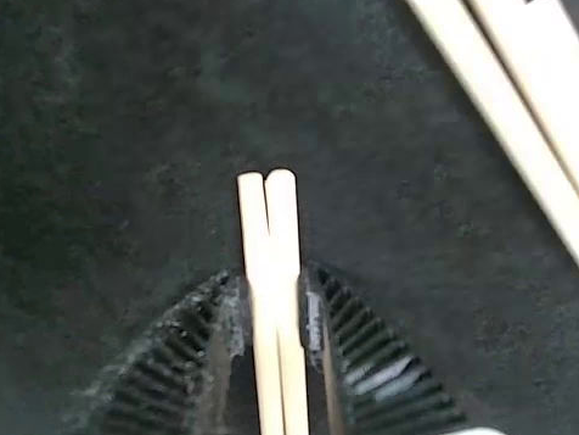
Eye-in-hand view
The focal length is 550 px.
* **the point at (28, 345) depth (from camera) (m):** 0.125
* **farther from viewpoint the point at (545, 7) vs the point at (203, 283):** point at (203, 283)
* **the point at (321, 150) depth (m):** 0.107
